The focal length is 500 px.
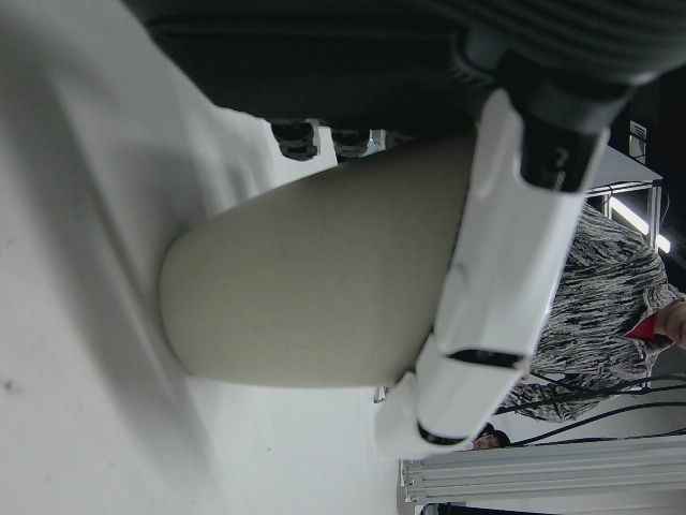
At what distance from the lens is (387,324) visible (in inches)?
4.53

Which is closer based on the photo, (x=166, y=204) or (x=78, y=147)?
(x=78, y=147)

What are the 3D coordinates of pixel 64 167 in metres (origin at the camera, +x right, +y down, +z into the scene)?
(-0.071, -0.022, 0.126)

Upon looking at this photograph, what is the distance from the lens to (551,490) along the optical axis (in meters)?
0.645

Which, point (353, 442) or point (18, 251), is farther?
point (353, 442)

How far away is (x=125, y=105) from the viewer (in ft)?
0.514

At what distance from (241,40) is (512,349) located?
0.074m

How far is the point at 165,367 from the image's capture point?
0.517 feet

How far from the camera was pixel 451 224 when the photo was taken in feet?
0.352

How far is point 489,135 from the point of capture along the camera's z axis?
0.081 metres

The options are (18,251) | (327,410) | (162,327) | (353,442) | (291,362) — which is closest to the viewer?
(18,251)

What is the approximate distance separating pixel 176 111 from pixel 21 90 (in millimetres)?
76

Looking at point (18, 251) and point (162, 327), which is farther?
point (162, 327)

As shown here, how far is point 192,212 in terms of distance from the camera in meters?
0.190

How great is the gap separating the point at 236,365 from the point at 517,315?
85 mm

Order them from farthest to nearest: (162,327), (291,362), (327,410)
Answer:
(327,410)
(162,327)
(291,362)

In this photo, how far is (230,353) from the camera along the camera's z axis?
0.141 m

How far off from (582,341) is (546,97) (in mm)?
1522

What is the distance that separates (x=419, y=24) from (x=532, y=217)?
0.035 metres

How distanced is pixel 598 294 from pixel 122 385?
4.759 ft

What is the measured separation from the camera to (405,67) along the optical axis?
8.0cm

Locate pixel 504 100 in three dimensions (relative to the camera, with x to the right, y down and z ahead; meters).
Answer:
(0.025, -0.024, 0.076)

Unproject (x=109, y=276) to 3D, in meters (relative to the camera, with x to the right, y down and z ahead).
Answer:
(-0.065, 0.006, 0.137)
